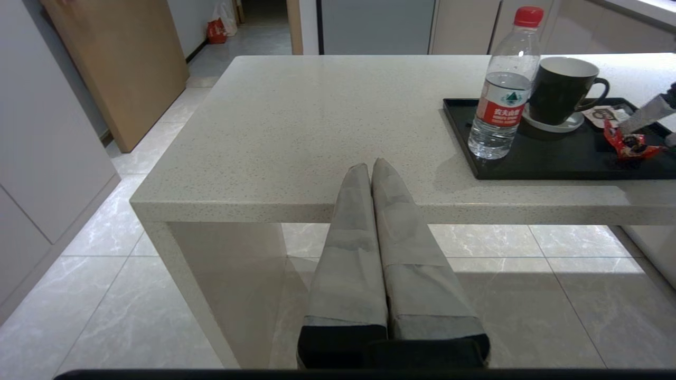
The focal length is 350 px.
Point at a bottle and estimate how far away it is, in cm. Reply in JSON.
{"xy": [513, 66], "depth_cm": 45.3}
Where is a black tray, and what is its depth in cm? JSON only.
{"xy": [573, 154], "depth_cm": 55.8}
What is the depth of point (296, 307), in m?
1.309
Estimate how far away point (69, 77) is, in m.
1.811
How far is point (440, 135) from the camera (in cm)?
61.3
